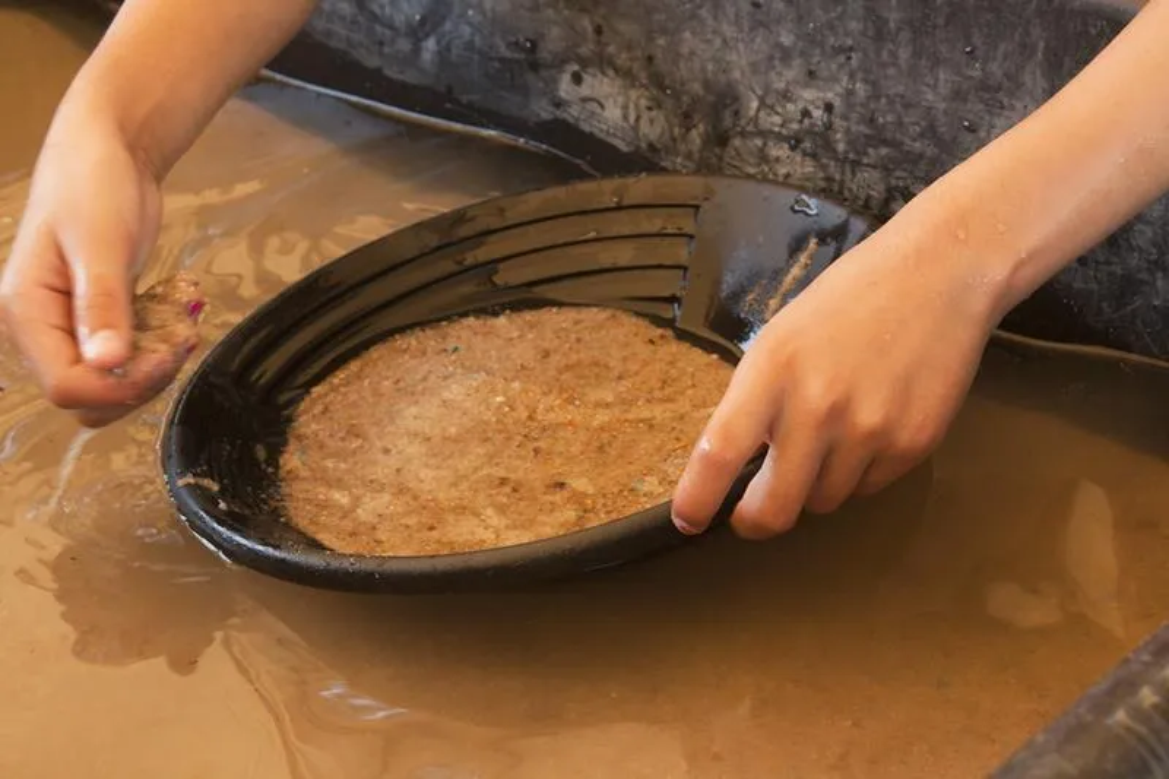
Report the depth difference of pixel (x=453, y=161) with respect to the black gold pan @ (x=482, y=269). Reply in plain English.
Answer:
From the camera, pixel (x=453, y=161) is more distant than the black gold pan @ (x=482, y=269) by 15.7 centimetres.
whats closer to the camera pixel (x=925, y=281) or pixel (x=611, y=257)
Reply in plain English.
Answer:
Of pixel (x=925, y=281) and pixel (x=611, y=257), nearest the camera position is pixel (x=925, y=281).
So how far away from us is pixel (x=424, y=484) in this picture? Reply in plain English.
Answer:
Judging by eye, pixel (x=424, y=484) is 67.5 centimetres from the camera.
Distance of pixel (x=611, y=257) relative to the black gold pan @ (x=482, y=269)? Reply in plain English.
Answer:
The black gold pan @ (x=482, y=269) and pixel (x=611, y=257) are 4.9 centimetres apart.
